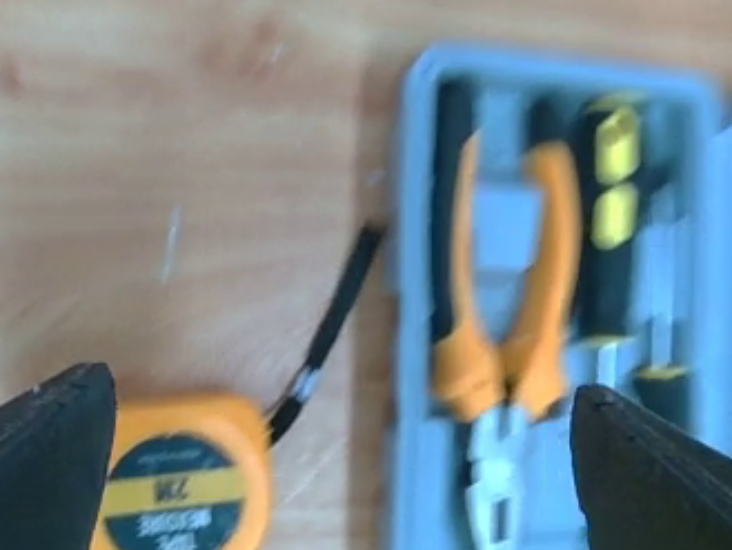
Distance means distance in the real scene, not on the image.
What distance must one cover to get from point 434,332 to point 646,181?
0.306 feet

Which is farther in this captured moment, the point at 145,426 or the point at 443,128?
the point at 443,128

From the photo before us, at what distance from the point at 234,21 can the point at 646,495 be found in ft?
0.681

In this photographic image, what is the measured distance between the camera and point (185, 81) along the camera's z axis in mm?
266

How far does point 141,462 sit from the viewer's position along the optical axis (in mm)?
242

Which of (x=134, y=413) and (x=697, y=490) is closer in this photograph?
(x=697, y=490)

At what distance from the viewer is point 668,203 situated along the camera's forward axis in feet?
1.024

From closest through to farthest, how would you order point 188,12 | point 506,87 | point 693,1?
point 188,12
point 506,87
point 693,1

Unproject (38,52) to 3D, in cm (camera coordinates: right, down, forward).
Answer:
(-9.5, -6.5, 25.1)

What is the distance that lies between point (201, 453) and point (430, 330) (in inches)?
3.13

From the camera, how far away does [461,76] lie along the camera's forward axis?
27.8 cm

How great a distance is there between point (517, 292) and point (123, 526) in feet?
0.479

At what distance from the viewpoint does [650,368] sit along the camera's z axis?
308 millimetres

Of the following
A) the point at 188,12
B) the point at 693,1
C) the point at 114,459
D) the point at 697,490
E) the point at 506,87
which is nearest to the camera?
the point at 697,490

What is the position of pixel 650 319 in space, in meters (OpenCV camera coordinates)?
(0.100, 0.016, 0.308)

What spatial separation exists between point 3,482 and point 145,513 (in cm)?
14.9

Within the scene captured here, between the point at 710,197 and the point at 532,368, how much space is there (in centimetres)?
9.7

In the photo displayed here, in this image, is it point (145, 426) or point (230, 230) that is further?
point (230, 230)

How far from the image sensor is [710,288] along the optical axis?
31.5 cm

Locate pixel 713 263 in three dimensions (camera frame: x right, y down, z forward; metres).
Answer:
(0.125, -0.004, 0.316)

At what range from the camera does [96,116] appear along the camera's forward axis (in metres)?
0.257

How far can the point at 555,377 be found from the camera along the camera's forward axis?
0.285 metres

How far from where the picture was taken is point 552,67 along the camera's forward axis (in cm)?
28.8
